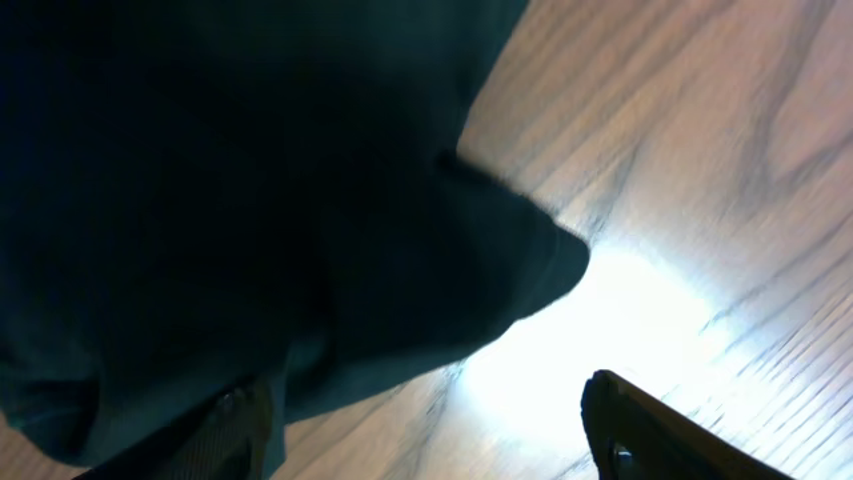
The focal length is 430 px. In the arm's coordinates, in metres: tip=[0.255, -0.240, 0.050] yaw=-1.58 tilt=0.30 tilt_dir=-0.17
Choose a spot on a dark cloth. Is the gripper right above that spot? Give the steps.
Dark cloth: at (256, 231)
Spot straight below the gripper: (421, 337)
Gap right in the picture ≈ -0.050 m
Gap up in the picture ≈ 0.030 m
Picture right, in the arm's axes = (cos(yaw), sin(yaw)) = (cos(-1.58), sin(-1.58)) = (-0.009, -1.000)
Picture up, in the arm's axes = (-sin(yaw), cos(yaw)) = (1.000, -0.009)
Move = gap right × picture right + gap up × picture up = -0.050 × (-0.009, -1.000) + 0.030 × (1.000, -0.009) = (0.030, 0.050) m
New position = tip + move = (0.255, -0.240) + (0.030, 0.050) = (0.285, -0.190) m
Length of the move = √(0.030² + 0.050²) = 0.058 m
Lined up (within 0.02 m)? 0.058 ≥ 0.02, so no
